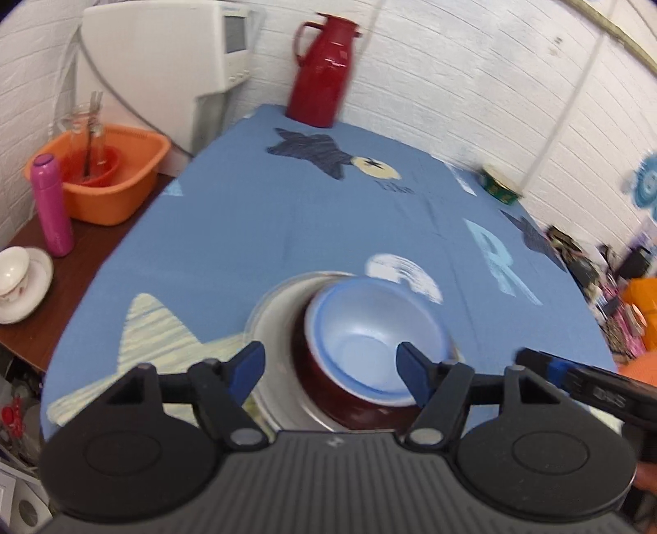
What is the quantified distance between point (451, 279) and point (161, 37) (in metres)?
0.744

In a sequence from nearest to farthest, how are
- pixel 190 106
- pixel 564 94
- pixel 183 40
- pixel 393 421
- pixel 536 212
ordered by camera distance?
pixel 393 421 → pixel 183 40 → pixel 190 106 → pixel 564 94 → pixel 536 212

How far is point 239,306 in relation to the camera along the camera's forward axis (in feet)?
0.899

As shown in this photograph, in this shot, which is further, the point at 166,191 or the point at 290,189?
the point at 290,189

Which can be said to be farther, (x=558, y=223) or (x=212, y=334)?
(x=558, y=223)

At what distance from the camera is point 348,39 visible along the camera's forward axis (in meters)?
0.581

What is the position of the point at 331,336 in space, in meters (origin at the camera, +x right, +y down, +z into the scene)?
(-0.006, 0.045, 0.215)

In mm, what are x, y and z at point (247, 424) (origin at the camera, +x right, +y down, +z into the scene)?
(-22, 36, 63)

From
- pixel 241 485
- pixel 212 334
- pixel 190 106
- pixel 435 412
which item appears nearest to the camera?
pixel 241 485

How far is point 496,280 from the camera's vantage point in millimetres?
459

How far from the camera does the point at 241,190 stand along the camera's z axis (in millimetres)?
404

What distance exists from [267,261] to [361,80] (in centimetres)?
66.5

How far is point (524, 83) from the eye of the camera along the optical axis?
0.665m

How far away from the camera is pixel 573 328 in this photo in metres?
0.451

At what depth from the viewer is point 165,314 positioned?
239mm

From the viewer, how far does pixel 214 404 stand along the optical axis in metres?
0.070

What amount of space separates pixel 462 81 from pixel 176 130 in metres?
0.772

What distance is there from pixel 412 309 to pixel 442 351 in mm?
43

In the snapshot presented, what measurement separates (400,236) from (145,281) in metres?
0.347

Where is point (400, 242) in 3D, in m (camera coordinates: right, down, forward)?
(0.088, -0.044, 0.437)

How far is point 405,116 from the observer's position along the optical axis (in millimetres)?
791

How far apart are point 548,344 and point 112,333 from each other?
55.7 cm

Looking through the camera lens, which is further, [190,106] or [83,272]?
[190,106]
